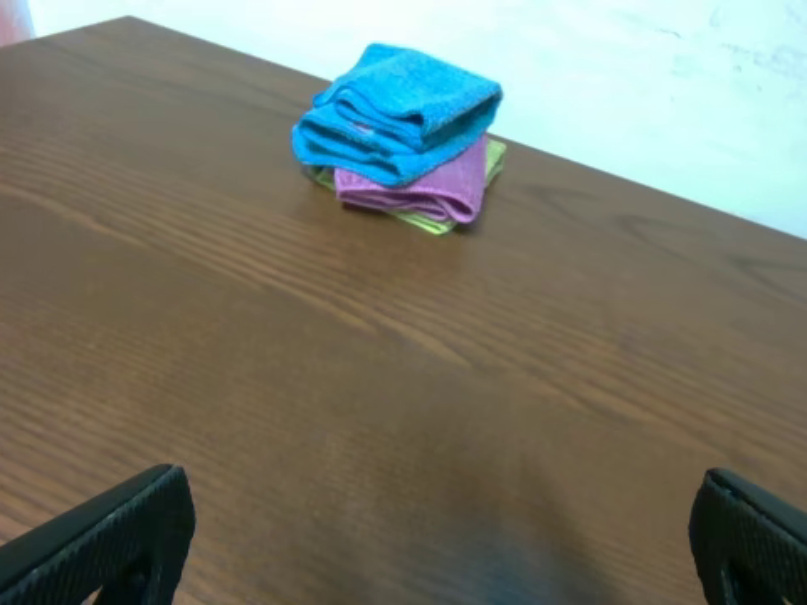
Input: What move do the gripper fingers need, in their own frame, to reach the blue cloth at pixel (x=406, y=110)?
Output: 0.9 inches left; 1.0 inches up; 13.1 inches forward.
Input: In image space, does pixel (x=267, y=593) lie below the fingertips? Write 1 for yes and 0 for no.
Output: 1.
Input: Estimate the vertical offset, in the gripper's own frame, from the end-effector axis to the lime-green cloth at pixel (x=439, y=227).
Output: 2.4 inches down.
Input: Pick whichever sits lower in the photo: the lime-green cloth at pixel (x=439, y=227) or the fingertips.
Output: The fingertips.
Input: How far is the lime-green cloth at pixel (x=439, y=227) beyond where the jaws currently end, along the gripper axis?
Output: 13.2 inches.
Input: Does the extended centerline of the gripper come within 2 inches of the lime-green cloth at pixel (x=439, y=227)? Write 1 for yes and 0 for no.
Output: 0
